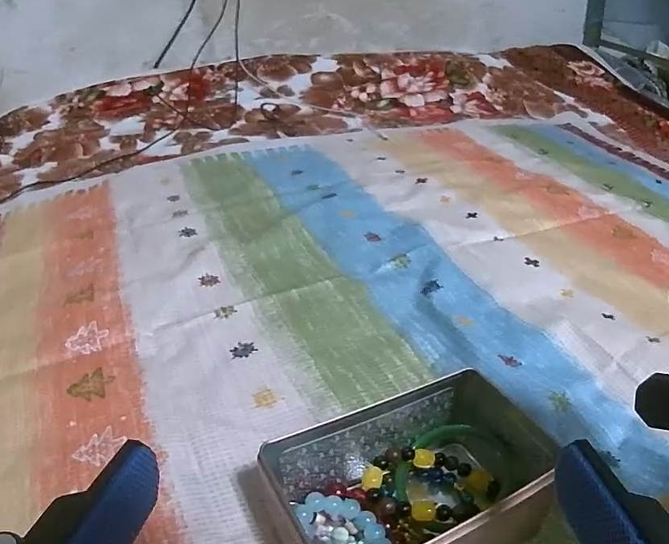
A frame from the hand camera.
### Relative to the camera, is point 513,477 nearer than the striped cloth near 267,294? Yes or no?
yes

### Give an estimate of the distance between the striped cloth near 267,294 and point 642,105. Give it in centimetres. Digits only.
117.8

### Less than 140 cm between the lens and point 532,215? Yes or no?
yes

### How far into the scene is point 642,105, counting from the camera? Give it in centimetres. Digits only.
108.4

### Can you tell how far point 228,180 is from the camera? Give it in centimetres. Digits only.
71.5

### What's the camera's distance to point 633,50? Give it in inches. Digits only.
51.7

